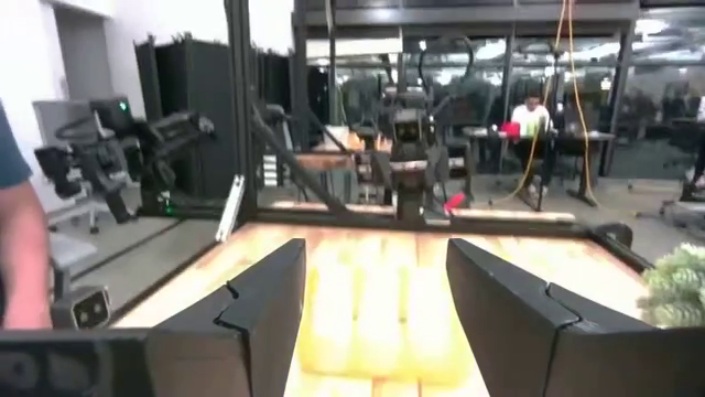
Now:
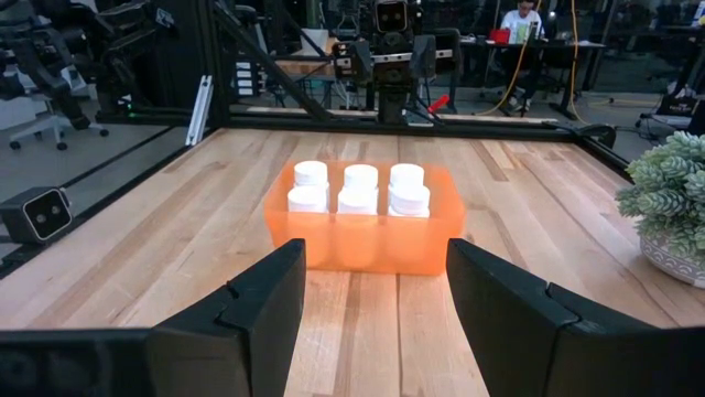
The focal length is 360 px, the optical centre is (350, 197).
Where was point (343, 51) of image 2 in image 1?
[364, 160]
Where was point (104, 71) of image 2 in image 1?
[150, 173]
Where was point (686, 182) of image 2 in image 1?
[700, 294]
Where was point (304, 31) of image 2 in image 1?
[327, 128]
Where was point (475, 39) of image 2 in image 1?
[487, 131]
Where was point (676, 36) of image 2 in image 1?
[685, 126]
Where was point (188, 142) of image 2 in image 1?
[218, 238]
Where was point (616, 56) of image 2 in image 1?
[628, 144]
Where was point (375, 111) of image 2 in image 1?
[393, 208]
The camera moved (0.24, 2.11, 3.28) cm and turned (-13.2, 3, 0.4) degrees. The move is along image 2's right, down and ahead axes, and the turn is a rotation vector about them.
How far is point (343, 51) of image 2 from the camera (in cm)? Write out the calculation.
In image 1: (364, 160)
Lens distortion: small
Without the rotation = (364, 160) rotated by (13.2, -3, -0.4) degrees = (345, 73)
Shift in y = 73 - 51 = 22 px
Pixels from centre = 73 - 197 = -124 px
Depth = (focal length * move down - pixels from centre * move ahead) / shift = (360 * 2.11 - (-124) * 3.28) / 22 = (759.6 - (-406.72)) / 22 = 1166.32 / 22 = 53.0 cm
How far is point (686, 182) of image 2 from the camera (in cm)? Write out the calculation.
In image 1: (700, 294)
Lens distortion: small
Without the rotation = (700, 294) rotated by (13.2, -3, -0.4) degrees = (655, 204)
Shift in x = 655 - 686 = -31 px
Pixels from centre = 655 - 350 = 305 px
Depth = (focal length * move right - pixels from centre * move ahead) / shift = (360 * 0.24 - 305 * 3.28) / (-31) = (86.4 - 1000.4) / (-31) = -914 / (-31) = 29.5 cm
